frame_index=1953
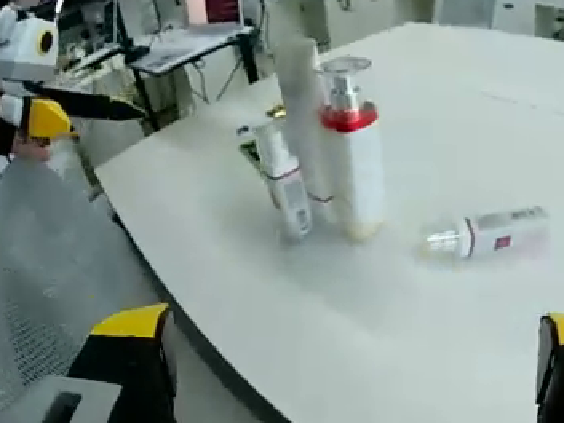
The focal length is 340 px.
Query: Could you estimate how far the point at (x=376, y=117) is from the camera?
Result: The range from the camera to the point at (x=376, y=117) is 248 mm.
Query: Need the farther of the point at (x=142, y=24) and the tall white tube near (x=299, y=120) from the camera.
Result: For the point at (x=142, y=24) versus the tall white tube near (x=299, y=120), the deeper object is the point at (x=142, y=24).
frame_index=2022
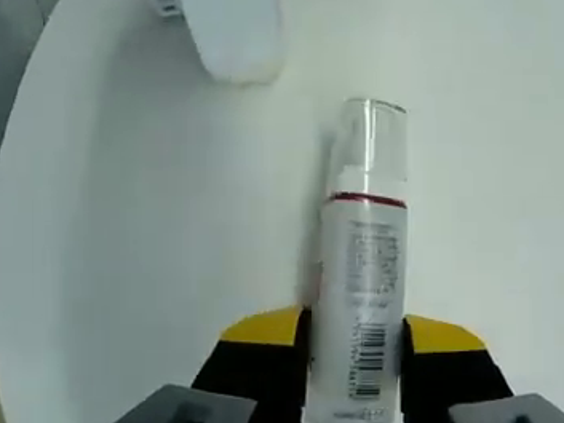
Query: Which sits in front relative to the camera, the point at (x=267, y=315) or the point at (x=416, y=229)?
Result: Measured from the camera, the closer of the point at (x=267, y=315) and the point at (x=416, y=229) is the point at (x=267, y=315).
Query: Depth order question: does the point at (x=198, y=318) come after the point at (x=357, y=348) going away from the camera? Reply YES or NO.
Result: YES
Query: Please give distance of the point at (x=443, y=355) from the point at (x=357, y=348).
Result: The 3D distance between the point at (x=443, y=355) and the point at (x=357, y=348) comes to 26 mm.
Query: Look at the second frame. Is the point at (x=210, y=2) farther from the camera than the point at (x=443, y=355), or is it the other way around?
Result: Comparing the point at (x=210, y=2) with the point at (x=443, y=355), the object at greater depth is the point at (x=210, y=2).
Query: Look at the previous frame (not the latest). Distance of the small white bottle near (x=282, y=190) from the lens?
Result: From the lens, the small white bottle near (x=282, y=190) is about 295 mm away.
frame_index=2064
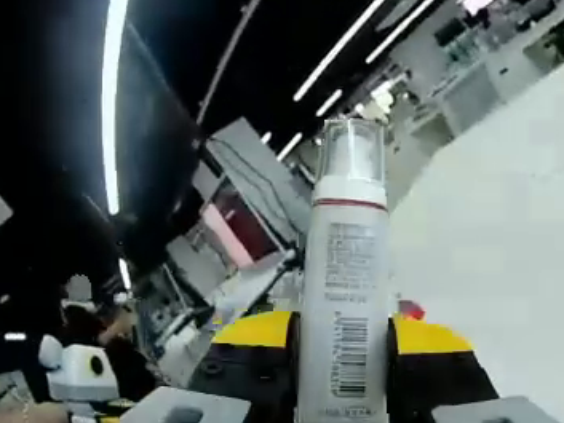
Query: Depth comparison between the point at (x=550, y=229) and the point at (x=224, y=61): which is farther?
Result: Looking at the point at (x=550, y=229) and the point at (x=224, y=61), the one further back is the point at (x=224, y=61).
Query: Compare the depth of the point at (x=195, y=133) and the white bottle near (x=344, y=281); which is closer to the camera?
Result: Out of the point at (x=195, y=133) and the white bottle near (x=344, y=281), closest to the camera is the white bottle near (x=344, y=281).
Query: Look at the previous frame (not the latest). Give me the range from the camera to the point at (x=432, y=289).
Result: The scene depth at the point at (x=432, y=289) is 129 mm.
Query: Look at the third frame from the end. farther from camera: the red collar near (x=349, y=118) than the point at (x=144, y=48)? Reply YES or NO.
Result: NO
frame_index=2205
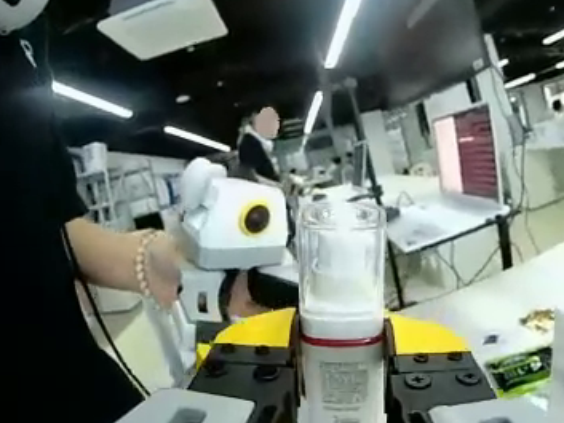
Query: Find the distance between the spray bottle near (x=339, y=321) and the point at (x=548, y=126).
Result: The vector from the spray bottle near (x=339, y=321) to the point at (x=548, y=126) has a length of 3813 mm.
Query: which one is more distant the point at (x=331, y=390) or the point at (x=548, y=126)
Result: Of the pair the point at (x=331, y=390) and the point at (x=548, y=126), the one farther out is the point at (x=548, y=126).
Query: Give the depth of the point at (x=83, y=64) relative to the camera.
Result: Measured from the camera, the point at (x=83, y=64) is 3219 mm away.
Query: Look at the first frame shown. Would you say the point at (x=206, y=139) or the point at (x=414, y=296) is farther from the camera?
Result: Of the point at (x=206, y=139) and the point at (x=414, y=296), the one with the larger depth is the point at (x=206, y=139).
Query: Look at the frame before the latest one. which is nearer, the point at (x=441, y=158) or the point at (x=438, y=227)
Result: Between the point at (x=438, y=227) and the point at (x=441, y=158), the nearer to the camera turns out to be the point at (x=438, y=227).
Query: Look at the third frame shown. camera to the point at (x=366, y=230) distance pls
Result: The point at (x=366, y=230) appears at a camera distance of 111 mm.
